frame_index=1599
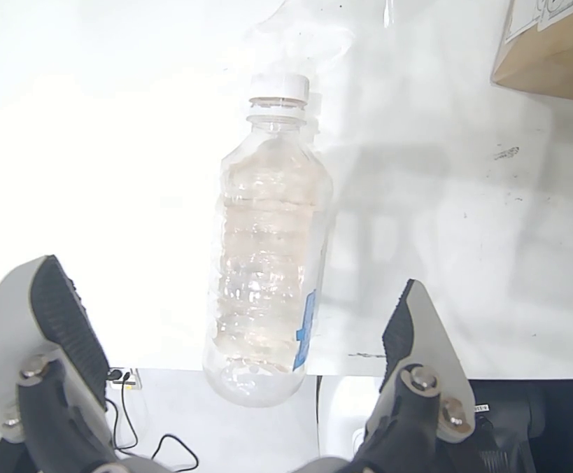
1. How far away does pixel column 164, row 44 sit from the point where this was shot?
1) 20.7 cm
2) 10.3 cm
1) 20.7 cm
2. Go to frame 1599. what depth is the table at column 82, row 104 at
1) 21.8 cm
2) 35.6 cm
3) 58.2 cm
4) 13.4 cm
1) 21.8 cm
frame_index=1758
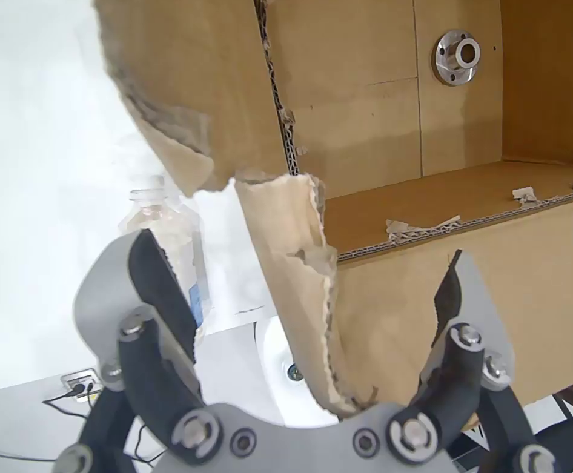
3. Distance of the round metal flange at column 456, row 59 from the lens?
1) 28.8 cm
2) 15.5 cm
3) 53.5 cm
1) 28.8 cm
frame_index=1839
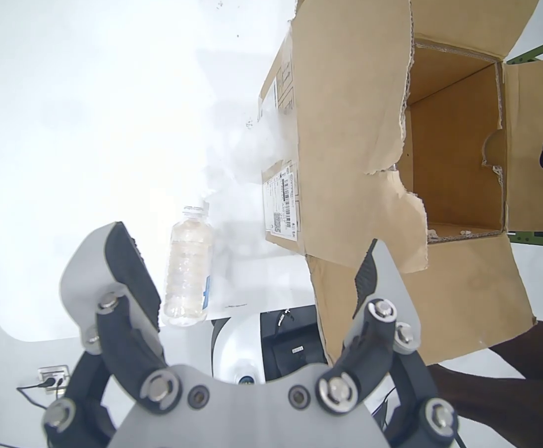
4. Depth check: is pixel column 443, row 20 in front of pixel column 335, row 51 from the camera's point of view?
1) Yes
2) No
2) No
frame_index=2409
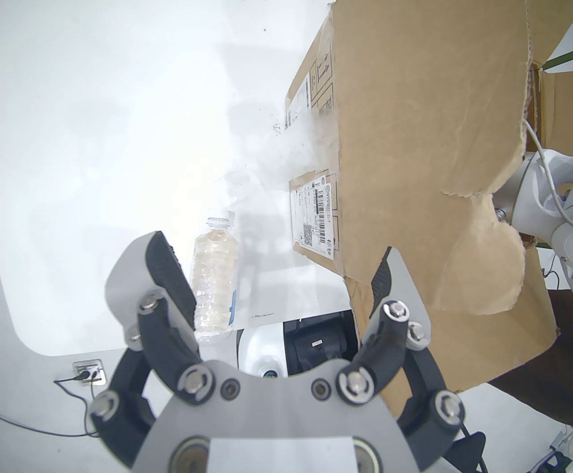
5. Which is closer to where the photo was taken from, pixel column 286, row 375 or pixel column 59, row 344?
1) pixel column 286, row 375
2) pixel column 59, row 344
2) pixel column 59, row 344
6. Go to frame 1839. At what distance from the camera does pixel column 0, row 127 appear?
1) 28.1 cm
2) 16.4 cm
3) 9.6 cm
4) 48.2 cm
1) 28.1 cm
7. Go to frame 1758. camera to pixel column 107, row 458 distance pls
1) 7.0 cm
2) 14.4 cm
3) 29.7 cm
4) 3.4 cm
1) 7.0 cm
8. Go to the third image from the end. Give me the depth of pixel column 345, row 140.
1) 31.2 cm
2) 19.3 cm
1) 31.2 cm
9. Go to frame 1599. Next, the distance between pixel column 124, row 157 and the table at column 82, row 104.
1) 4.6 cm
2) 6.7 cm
1) 4.6 cm
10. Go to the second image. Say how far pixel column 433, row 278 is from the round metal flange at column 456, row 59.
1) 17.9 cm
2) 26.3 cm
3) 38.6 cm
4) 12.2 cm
2) 26.3 cm
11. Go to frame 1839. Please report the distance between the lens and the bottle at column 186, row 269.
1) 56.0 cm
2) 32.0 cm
2) 32.0 cm
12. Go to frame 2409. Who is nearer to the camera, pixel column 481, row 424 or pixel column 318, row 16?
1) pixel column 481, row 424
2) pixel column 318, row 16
2) pixel column 318, row 16
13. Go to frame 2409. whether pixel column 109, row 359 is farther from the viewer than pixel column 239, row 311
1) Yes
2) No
1) Yes
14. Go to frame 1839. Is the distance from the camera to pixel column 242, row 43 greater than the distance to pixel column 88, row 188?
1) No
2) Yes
2) Yes
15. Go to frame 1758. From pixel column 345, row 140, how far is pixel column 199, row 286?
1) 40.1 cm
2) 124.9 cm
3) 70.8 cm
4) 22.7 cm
4) 22.7 cm
